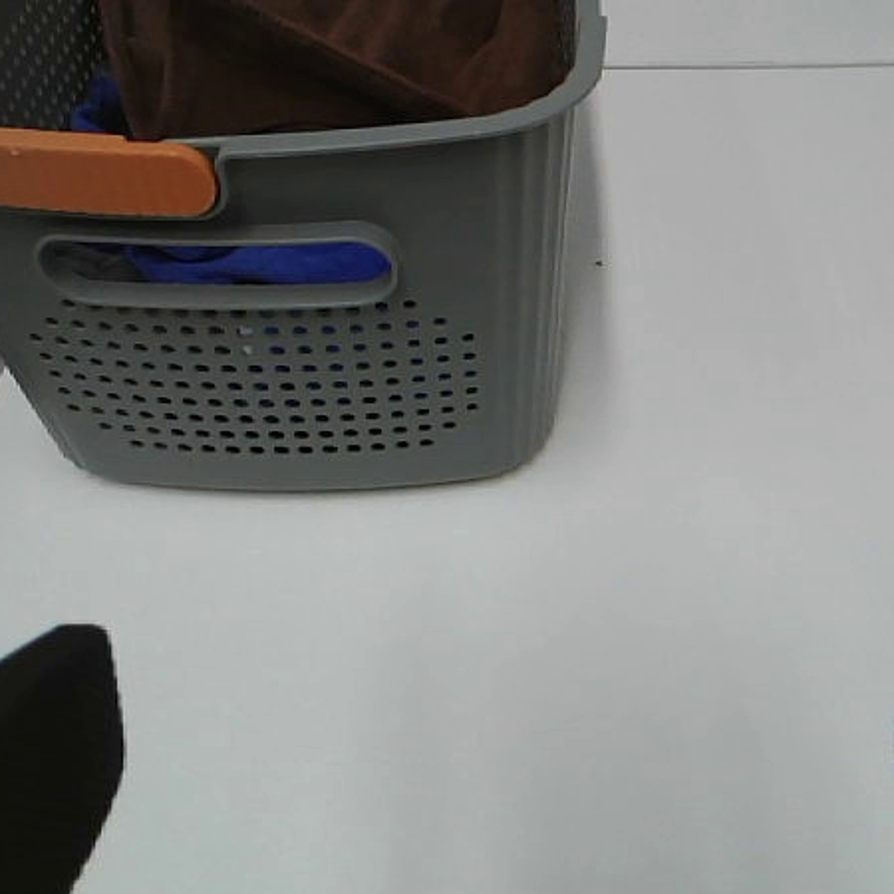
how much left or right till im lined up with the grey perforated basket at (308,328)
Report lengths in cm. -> left: 7.3
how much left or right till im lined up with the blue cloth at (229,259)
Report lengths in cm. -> left: 10.1
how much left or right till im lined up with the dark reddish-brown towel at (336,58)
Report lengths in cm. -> left: 7.6
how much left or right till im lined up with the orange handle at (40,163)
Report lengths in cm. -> left: 14.2
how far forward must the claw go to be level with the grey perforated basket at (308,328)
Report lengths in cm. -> 25.9
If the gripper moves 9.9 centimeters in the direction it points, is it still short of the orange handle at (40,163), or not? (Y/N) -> Y
